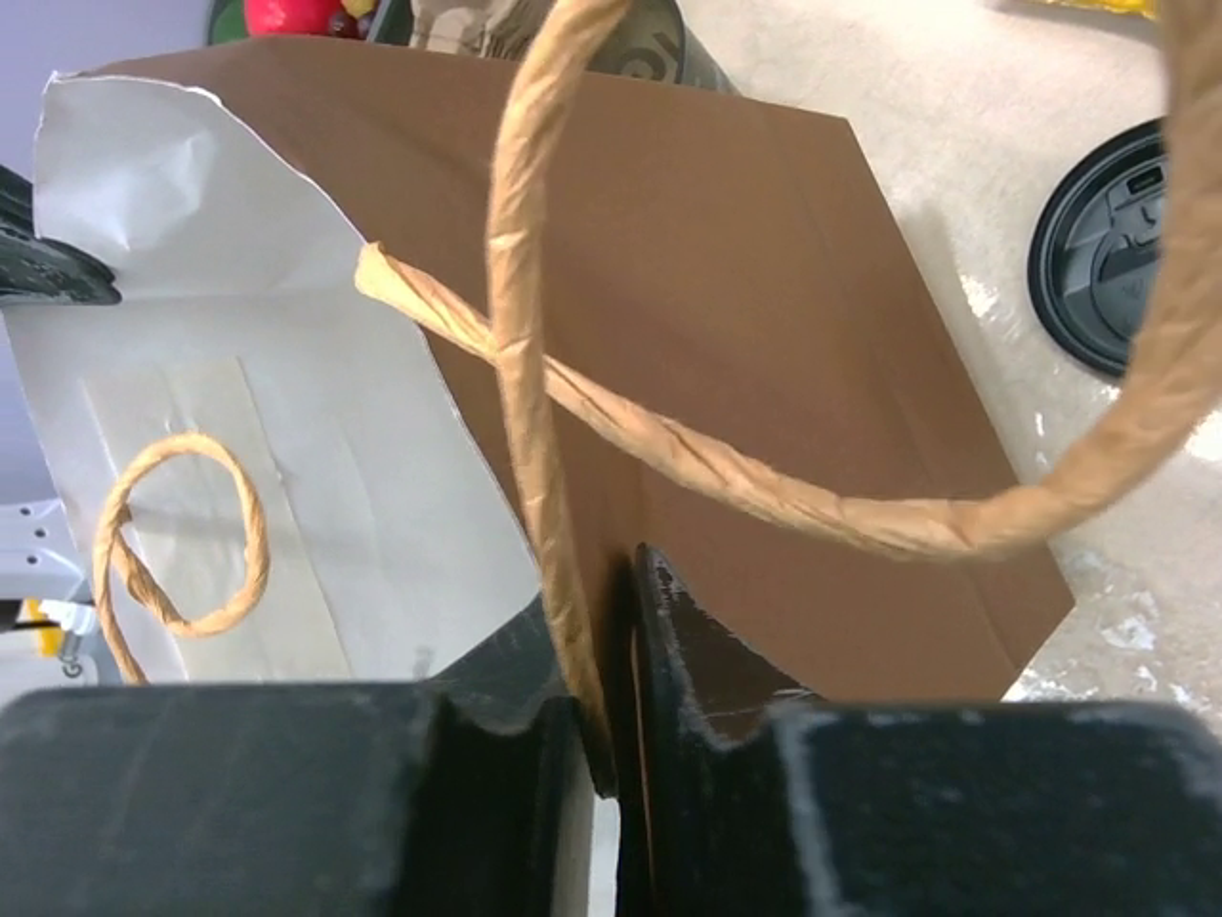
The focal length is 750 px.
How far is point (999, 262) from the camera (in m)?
0.32
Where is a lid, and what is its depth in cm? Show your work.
Position in the image: (1093, 266)
Opposite edges: (1071, 355), (1122, 135)
Size in the image = sqrt((1122 - 1071)^2 + (355 - 135)^2) = 226 px
Actual size: about 8.1 cm
Depth = focal length * actual size / size in the image = 750 * 8.1 / 226 = 26.9 cm
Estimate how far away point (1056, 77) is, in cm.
30.7
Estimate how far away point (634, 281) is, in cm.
17.9
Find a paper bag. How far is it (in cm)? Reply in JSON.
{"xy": [736, 287], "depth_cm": 20.8}
